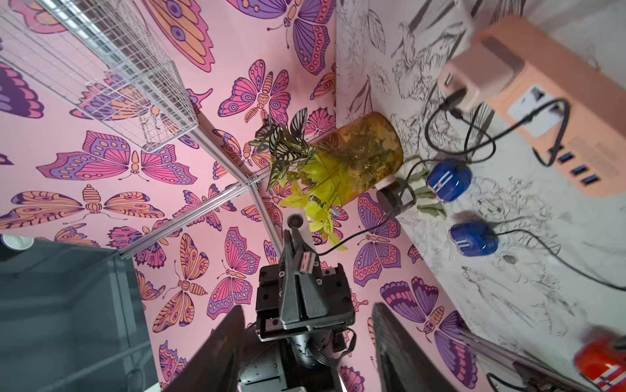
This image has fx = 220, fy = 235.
Q1. you're the gripper. is the USB plug at (305, 263) less than 0.04 meters from your fingertips?
A1. No.

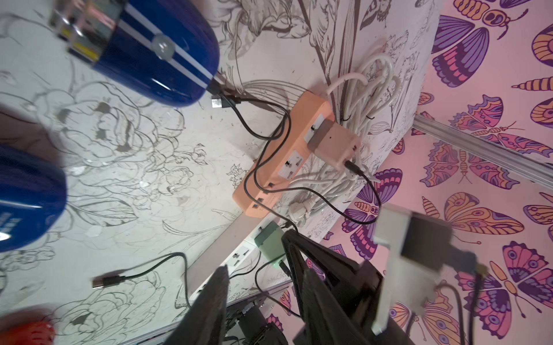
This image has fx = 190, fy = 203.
Q2. you're the gripper. is the blue shaver at (155, 50) less than 0.3 meters from your fingertips?
A2. Yes.

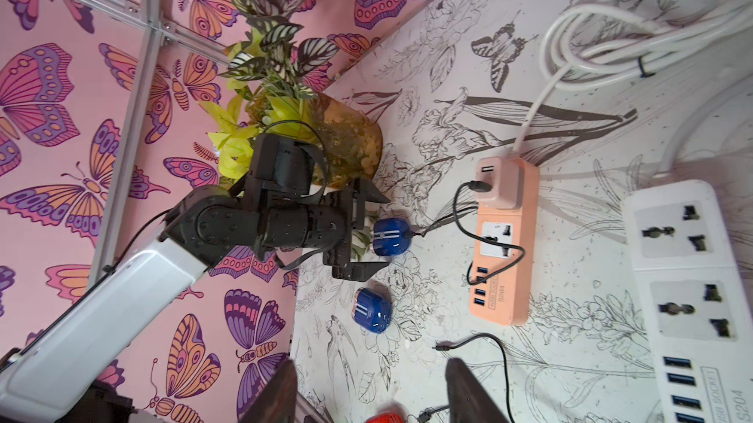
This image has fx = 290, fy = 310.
Q3. you're the gripper. is the white power strip at (689, 299) less than 0.3 meters from your fingertips?
A3. Yes.

